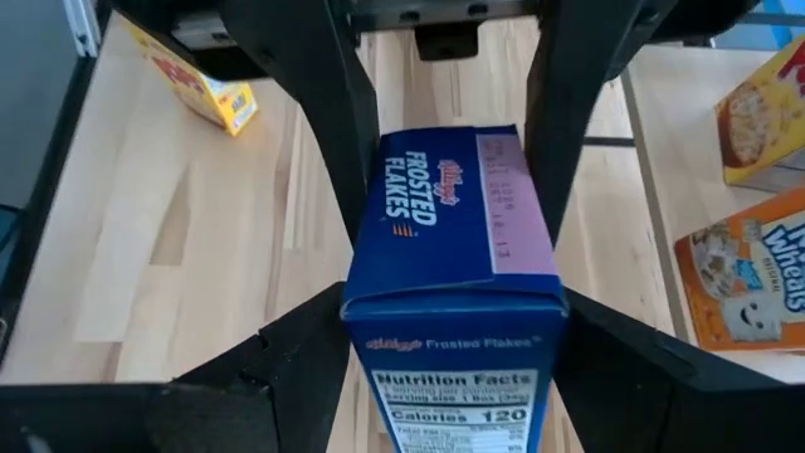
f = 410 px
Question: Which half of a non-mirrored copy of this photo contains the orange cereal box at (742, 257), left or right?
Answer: right

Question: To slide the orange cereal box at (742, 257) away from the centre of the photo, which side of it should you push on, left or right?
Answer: left

